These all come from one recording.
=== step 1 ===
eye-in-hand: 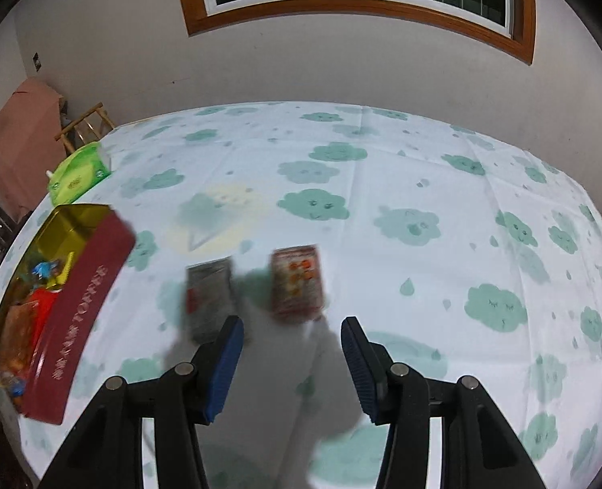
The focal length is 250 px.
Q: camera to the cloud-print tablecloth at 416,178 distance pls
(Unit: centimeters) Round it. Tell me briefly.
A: Looks like 25 cm.
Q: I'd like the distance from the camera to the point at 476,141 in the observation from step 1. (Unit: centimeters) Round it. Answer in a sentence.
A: It's about 32 cm away.
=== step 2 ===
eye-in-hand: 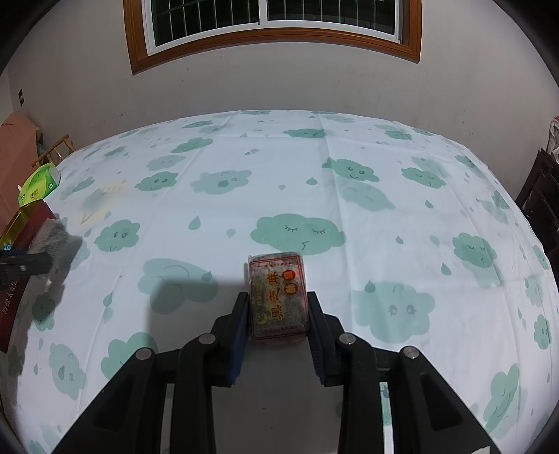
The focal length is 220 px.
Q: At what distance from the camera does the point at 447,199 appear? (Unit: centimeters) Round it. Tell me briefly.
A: Approximately 19 cm.
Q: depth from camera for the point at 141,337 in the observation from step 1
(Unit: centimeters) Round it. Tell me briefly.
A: Depth: 16 cm.
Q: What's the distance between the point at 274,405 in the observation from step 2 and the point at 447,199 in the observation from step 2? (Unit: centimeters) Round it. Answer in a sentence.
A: I'd say 27 cm.
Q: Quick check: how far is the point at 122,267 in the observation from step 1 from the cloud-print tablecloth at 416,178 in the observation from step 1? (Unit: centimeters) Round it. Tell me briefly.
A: ~33 cm
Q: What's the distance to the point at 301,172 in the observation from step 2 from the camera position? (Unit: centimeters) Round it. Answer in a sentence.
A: It's about 22 cm away.
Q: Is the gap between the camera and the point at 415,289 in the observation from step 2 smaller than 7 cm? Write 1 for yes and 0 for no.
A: 0
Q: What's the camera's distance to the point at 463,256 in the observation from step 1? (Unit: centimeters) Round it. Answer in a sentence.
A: I'd say 18 cm.
